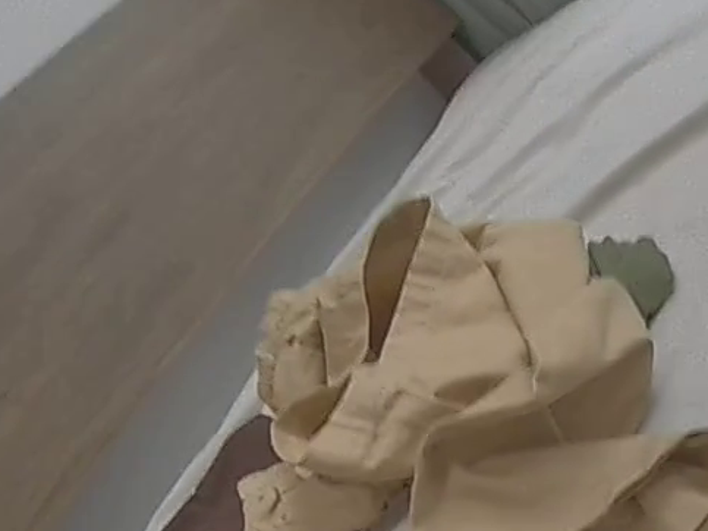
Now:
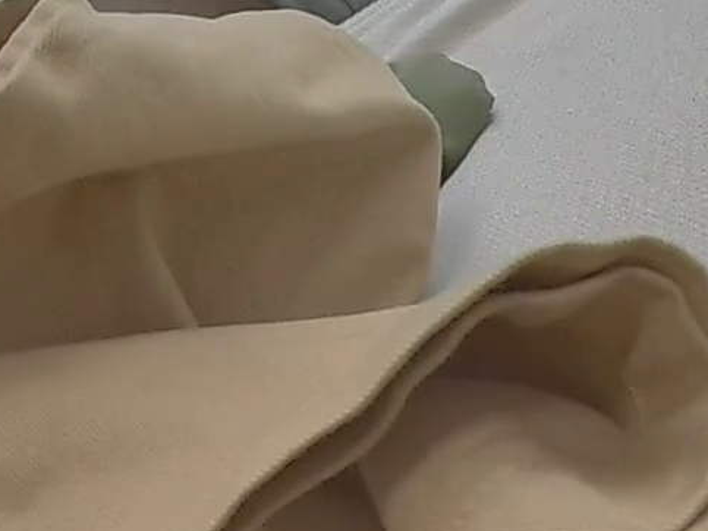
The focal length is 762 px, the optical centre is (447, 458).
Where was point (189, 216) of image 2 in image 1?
[567, 405]
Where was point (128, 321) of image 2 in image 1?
[550, 449]
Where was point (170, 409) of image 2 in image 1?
[582, 490]
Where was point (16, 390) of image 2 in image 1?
[527, 482]
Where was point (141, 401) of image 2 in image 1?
[572, 487]
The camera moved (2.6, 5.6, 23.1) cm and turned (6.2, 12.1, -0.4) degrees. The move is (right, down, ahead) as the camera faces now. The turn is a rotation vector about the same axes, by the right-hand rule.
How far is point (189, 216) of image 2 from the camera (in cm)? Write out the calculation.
In image 1: (567, 405)
Lens distortion: too large to triangulate
Estimated depth ~ 12.6 cm
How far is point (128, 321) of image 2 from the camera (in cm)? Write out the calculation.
In image 1: (550, 449)
Lens distortion: too large to triangulate
Estimated depth ~ 12.0 cm
